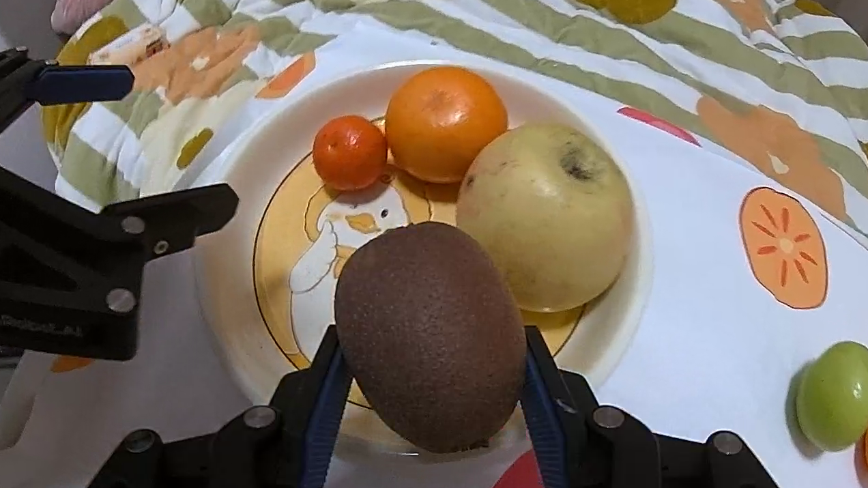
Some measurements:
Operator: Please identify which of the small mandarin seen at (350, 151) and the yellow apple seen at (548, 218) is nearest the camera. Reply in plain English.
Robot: Of the small mandarin seen at (350, 151) and the yellow apple seen at (548, 218), nearest the camera position is the yellow apple.
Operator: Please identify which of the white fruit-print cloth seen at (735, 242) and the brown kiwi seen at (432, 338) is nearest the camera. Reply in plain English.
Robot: Of the white fruit-print cloth seen at (735, 242) and the brown kiwi seen at (432, 338), nearest the camera position is the brown kiwi.
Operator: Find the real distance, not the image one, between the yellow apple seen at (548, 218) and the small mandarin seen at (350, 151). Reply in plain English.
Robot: Between the yellow apple seen at (548, 218) and the small mandarin seen at (350, 151), the distance is 0.097 m.
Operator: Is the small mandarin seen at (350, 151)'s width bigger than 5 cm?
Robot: no
